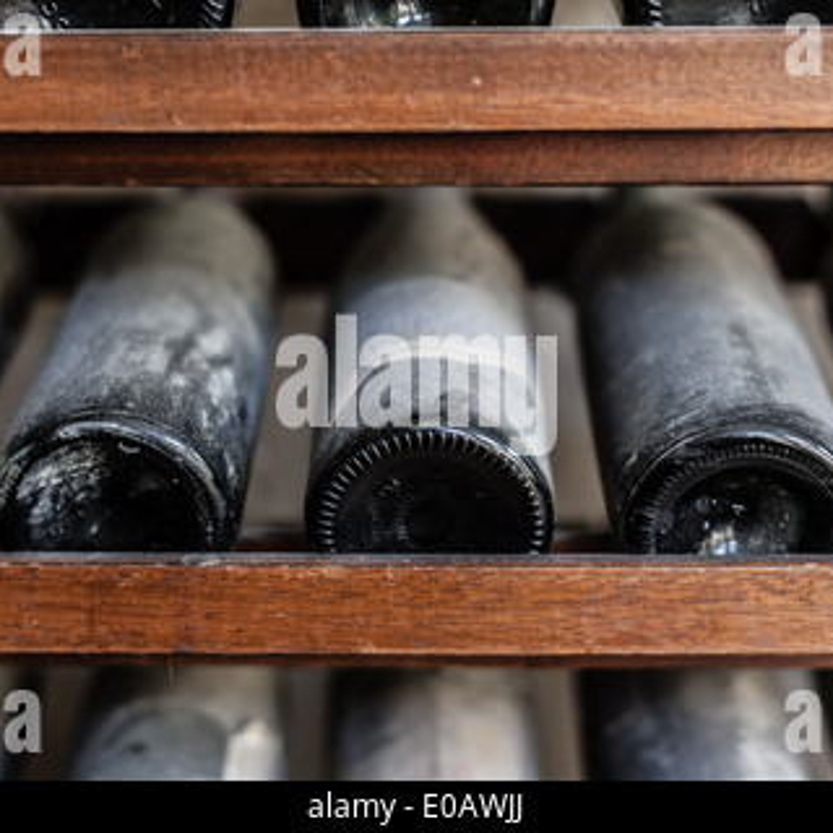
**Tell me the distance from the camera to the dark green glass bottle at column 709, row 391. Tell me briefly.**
Somewhere near 58.4cm.

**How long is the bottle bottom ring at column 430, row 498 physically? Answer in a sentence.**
I make the bottle bottom ring at column 430, row 498 about 7.7cm.

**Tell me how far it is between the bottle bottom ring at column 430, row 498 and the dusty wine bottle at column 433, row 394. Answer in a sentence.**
I'd say 3.4cm.

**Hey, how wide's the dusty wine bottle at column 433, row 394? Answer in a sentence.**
That'd be about 7.0cm.

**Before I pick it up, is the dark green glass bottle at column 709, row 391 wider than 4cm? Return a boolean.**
True

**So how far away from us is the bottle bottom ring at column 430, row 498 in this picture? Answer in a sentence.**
The depth is 58.4cm.

